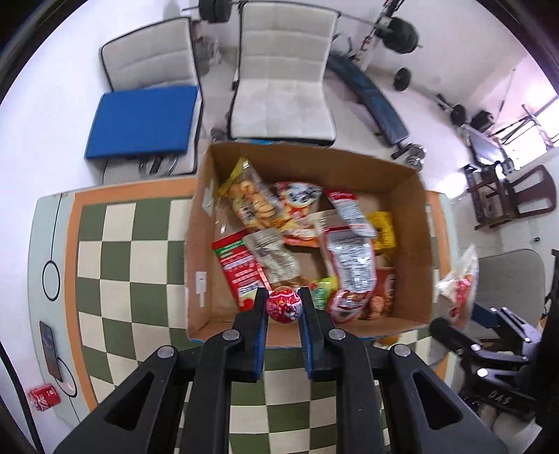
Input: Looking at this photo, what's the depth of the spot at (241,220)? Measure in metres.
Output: 0.312 metres
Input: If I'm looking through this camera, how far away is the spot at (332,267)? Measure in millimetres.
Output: 327 millimetres
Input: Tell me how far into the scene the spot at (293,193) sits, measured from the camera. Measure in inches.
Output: 13.3 inches
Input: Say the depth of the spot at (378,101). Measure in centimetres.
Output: 125.9 centimetres
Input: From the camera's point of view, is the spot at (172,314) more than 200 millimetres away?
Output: yes
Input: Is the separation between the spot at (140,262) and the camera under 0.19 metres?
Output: no
